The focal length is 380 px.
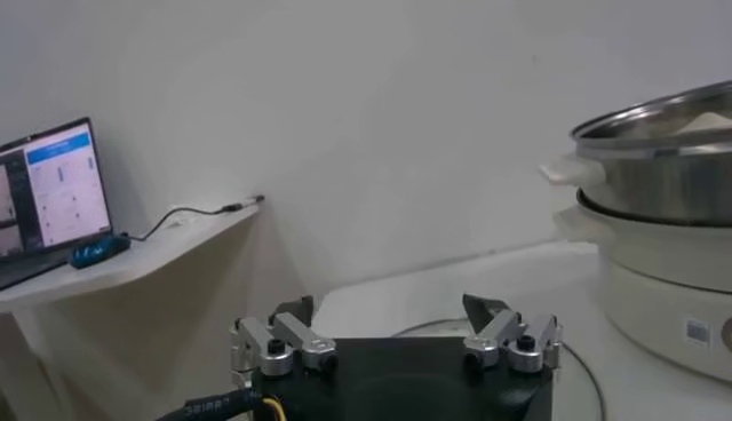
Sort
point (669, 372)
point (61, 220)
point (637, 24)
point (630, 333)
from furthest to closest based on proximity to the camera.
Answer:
point (61, 220) → point (637, 24) → point (630, 333) → point (669, 372)

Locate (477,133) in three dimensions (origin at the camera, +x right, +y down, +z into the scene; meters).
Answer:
(0.195, -0.146, 0.659)

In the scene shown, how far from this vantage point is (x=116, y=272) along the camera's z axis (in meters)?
0.425

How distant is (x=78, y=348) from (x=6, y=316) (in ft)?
0.738

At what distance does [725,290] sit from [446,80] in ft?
1.577

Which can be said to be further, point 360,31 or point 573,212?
point 360,31

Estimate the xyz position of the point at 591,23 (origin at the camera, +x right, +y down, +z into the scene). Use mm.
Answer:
(359, -307, 594)

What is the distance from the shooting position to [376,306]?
2.083 feet

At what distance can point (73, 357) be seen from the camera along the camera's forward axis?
34.58 inches

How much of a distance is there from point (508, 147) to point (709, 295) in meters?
0.414

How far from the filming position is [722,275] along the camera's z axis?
278 mm

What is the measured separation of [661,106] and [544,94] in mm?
194

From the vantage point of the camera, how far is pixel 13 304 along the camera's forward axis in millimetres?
454

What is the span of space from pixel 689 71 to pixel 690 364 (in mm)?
502

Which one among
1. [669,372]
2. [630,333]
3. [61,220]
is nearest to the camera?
[669,372]

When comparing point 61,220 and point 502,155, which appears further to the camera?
point 61,220

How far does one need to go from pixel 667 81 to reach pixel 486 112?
282 millimetres

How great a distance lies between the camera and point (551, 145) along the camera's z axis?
2.134 feet

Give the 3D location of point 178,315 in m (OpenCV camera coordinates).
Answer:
(-0.408, 0.214, 0.818)

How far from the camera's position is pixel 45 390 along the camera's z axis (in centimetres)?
73.6

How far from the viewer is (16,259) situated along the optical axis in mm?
748

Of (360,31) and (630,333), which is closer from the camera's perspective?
(630,333)

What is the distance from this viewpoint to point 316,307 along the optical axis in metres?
0.777
